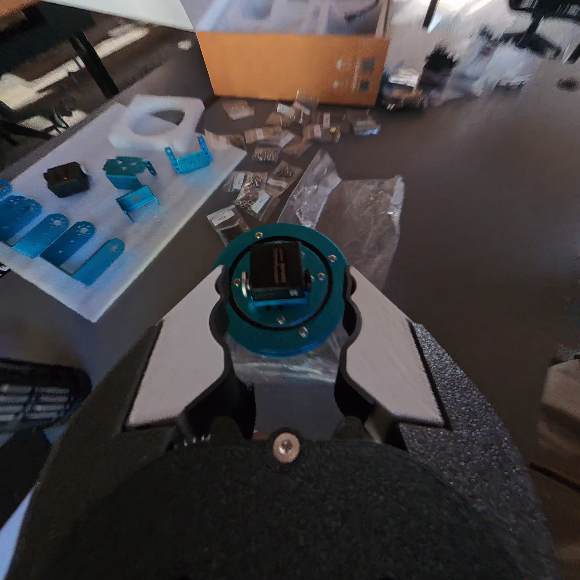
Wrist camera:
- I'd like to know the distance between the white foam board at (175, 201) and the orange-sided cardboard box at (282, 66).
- 27.5 centimeters
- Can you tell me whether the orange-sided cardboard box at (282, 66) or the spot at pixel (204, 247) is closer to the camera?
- The spot at pixel (204, 247)
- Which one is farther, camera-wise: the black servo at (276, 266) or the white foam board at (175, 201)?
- The white foam board
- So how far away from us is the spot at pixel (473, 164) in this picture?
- 35.5 centimeters
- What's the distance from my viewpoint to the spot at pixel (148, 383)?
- 6.9 centimeters
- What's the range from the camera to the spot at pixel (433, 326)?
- 26.3 centimeters
